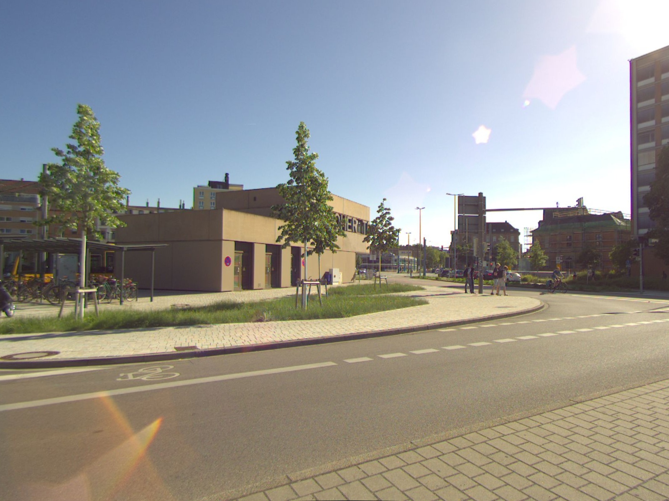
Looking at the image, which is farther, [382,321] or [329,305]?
[329,305]

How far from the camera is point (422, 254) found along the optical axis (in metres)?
75.4

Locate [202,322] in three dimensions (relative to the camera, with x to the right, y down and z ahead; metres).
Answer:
(-3.48, 1.82, 10.99)

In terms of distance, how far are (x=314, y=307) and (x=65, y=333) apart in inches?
239

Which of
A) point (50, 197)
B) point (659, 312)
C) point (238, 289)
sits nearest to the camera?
point (50, 197)

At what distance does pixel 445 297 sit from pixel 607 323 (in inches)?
352

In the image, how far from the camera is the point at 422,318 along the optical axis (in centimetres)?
1075

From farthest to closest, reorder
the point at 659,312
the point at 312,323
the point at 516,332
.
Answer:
the point at 659,312 → the point at 312,323 → the point at 516,332

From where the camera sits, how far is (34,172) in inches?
438

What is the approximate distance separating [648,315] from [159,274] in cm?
2424

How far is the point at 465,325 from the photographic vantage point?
9.89 meters

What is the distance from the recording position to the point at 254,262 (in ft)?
86.0

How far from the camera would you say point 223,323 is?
10.4 meters

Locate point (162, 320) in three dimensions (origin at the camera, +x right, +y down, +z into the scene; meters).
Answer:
(-4.55, 1.78, 11.13)

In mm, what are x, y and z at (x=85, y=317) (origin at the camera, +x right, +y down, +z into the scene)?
(-6392, 1668, 10877)

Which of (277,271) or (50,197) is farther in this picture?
(277,271)

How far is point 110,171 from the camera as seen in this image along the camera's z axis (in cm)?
1196

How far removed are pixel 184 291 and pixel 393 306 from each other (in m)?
12.6

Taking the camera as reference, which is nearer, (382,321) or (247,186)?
(382,321)

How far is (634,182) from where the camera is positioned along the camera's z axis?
70965mm

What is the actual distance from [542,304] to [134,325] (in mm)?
14517

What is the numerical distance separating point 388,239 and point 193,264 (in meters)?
12.0

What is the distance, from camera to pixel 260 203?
33.6 metres
